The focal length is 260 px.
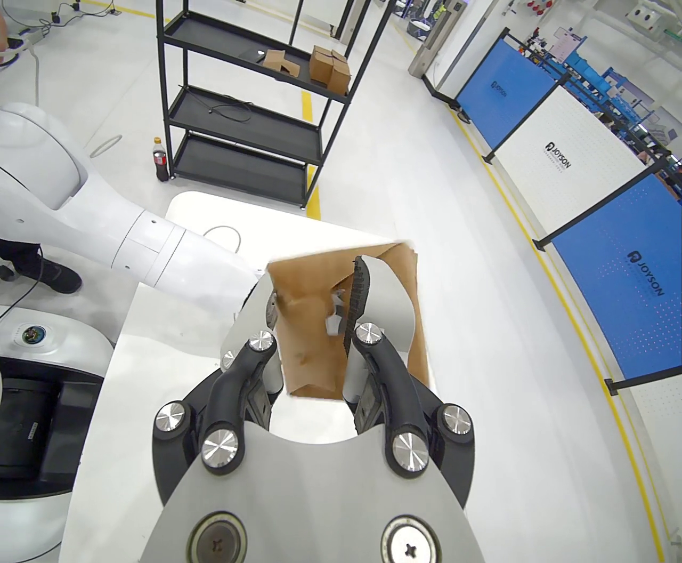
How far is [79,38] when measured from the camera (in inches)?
61.34

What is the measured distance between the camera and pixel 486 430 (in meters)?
1.213

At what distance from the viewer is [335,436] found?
1.392 ft

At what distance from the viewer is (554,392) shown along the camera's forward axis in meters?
1.499

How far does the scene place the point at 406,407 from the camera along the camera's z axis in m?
0.068

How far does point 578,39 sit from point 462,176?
321.1 cm

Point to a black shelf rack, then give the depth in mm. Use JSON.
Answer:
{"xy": [251, 107], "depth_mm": 1290}

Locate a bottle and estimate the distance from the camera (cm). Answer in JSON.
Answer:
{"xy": [159, 160], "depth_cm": 114.5}

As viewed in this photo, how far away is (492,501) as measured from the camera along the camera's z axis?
105.1cm

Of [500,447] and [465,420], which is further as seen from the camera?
[500,447]

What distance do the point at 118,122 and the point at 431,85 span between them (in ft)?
12.221

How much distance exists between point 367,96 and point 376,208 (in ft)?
5.602

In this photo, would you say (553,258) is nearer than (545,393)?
No

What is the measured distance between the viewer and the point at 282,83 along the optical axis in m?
2.114

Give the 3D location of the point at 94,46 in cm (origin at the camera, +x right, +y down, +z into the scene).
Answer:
(-155.4, -153.1, 156.0)

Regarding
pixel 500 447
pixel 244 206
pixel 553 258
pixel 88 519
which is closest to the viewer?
pixel 88 519

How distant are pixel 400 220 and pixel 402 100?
2112mm

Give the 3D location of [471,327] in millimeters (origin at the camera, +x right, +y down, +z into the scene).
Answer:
(880, 330, 1522)

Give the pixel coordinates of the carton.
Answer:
(308,330)

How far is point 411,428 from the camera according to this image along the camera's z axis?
0.064m
